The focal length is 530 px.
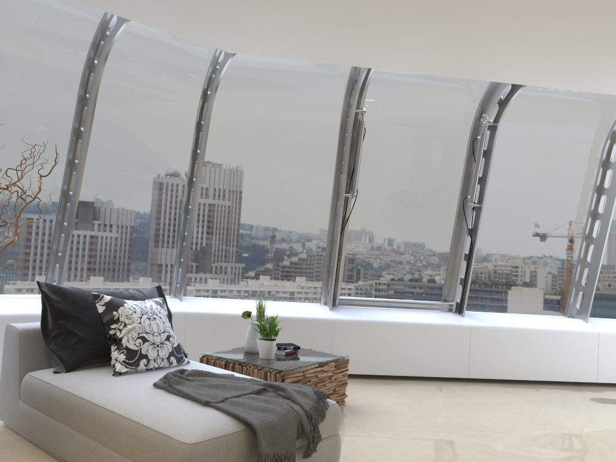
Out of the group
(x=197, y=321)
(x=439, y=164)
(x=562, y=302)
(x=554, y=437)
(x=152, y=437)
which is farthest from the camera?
(x=562, y=302)

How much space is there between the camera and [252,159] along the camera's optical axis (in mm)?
5715

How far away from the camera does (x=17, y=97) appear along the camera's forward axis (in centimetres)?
451

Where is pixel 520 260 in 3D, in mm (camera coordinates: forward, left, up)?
(6344, -2522, -347)

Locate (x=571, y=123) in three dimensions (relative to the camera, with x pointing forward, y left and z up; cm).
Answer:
(593, -293, 119)

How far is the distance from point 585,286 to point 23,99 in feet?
20.5

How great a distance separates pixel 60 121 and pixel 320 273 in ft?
10.1

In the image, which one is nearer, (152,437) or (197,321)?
(152,437)

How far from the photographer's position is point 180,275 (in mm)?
5919

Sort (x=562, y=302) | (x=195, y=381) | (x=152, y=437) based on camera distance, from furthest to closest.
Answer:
(x=562, y=302), (x=195, y=381), (x=152, y=437)

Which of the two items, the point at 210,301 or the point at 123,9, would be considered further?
the point at 210,301

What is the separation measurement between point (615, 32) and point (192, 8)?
9.33ft

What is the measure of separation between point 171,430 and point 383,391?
3122mm

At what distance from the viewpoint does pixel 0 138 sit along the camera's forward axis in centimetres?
452

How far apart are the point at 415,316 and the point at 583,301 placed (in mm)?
2122

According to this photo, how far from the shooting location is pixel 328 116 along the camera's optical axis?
5.68 m

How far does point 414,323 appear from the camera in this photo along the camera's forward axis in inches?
229

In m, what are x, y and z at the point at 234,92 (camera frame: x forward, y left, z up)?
(5.47, 0.75, 1.42)

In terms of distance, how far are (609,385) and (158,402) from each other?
18.2ft

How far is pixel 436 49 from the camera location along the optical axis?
4.03 meters

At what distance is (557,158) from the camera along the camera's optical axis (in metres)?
6.08

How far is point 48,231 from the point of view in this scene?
16.3 ft

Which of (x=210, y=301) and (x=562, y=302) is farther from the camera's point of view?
(x=562, y=302)
